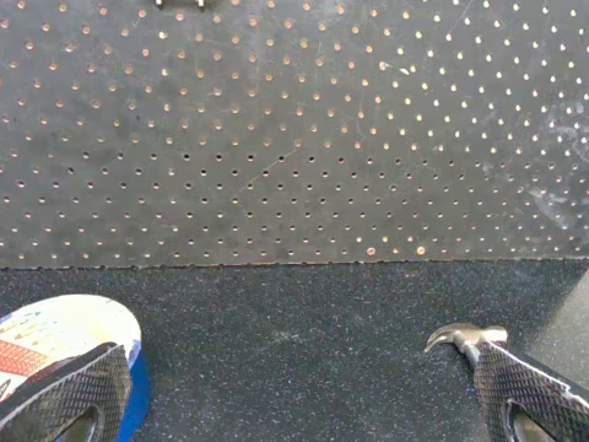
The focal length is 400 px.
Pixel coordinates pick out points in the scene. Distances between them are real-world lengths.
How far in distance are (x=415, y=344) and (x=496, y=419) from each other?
227mm

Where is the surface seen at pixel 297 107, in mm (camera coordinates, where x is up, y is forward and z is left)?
(90, 318, -3)

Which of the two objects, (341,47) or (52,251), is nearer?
(341,47)

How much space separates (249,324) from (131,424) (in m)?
0.108

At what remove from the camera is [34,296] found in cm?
32.5

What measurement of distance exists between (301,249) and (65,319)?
0.195 m

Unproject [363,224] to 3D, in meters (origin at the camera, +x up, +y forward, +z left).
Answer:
(-0.003, 0.369, -0.064)

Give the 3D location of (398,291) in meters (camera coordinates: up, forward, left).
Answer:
(-0.063, 0.356, -0.093)

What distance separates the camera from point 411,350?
29.8 centimetres

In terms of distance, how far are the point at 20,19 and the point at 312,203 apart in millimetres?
248

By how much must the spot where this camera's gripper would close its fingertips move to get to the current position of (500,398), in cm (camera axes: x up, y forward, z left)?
(-0.7, -1.3, -4.2)

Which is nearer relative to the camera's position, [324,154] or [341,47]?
[341,47]

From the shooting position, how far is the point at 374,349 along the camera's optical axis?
0.975 feet

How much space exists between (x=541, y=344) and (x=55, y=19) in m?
0.429

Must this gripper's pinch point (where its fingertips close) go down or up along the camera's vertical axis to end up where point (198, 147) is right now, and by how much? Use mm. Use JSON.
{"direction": "up", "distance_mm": 90}

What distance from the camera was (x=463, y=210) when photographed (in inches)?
14.73

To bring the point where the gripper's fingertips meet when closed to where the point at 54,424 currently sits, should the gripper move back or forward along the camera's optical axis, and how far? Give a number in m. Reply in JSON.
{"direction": "back", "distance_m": 0.029}

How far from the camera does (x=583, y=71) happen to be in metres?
0.330

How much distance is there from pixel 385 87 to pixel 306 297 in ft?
0.604

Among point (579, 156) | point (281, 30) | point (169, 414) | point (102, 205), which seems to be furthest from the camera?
point (579, 156)

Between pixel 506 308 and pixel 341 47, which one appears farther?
pixel 506 308

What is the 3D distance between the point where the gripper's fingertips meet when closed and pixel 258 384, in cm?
18.5

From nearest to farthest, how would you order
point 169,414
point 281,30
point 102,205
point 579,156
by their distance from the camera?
point 169,414 → point 281,30 → point 102,205 → point 579,156

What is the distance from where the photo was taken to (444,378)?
0.278m

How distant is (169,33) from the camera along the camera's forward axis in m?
0.287

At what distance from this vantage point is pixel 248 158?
33.1cm

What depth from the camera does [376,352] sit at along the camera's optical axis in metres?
0.295
